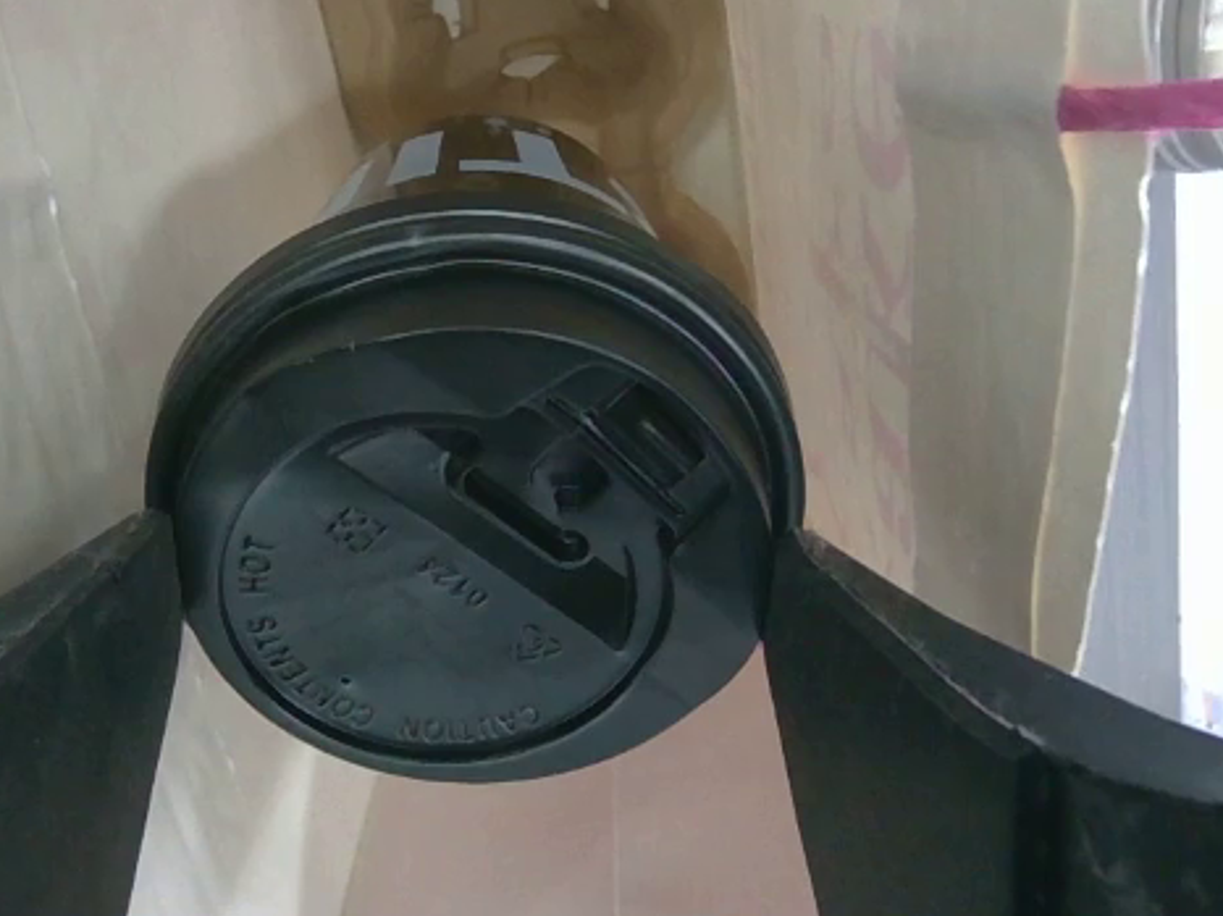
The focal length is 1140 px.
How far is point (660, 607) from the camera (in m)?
0.144
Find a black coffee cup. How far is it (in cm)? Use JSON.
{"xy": [473, 478], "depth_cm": 13.6}
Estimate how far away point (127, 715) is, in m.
0.121
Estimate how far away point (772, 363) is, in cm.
14.2
